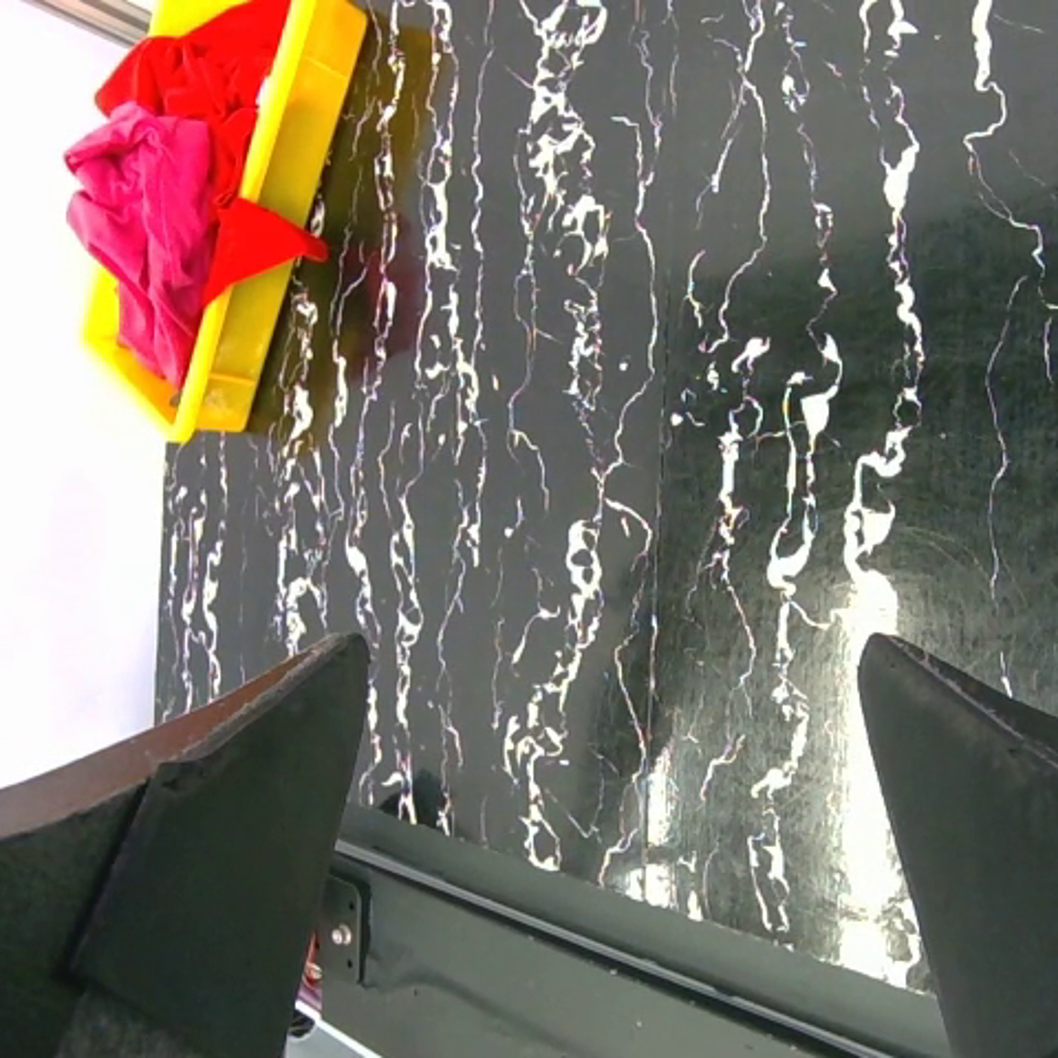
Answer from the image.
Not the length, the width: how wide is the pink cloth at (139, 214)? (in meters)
0.088 m or so.

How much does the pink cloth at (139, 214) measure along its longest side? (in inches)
I make the pink cloth at (139, 214) about 7.7 in.

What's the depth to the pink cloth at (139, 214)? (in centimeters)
Roughly 61.8 cm from the viewpoint.

